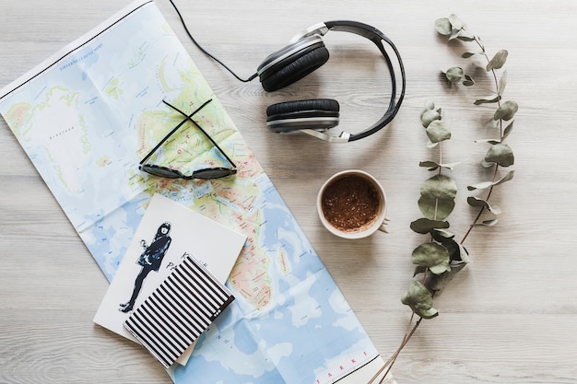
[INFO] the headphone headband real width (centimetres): 15.3
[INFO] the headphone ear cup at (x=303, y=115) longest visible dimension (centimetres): 8.9
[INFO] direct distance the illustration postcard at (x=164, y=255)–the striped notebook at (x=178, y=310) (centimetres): 7.4
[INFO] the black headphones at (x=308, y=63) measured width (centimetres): 17.6
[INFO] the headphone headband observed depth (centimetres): 100.6
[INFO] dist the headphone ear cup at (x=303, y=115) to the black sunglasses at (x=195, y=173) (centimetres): 16.1
